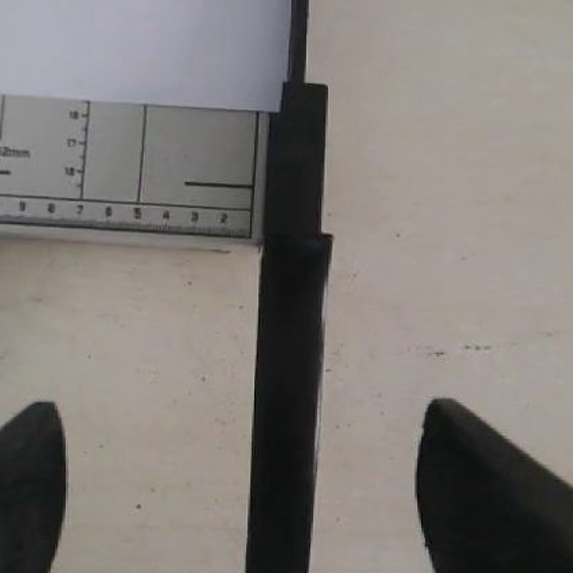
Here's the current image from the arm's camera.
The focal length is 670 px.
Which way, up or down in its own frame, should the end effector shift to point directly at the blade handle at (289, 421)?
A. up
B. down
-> B. down
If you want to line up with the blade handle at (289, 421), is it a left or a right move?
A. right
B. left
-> A. right
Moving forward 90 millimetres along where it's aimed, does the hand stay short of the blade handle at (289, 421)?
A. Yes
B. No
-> B. No
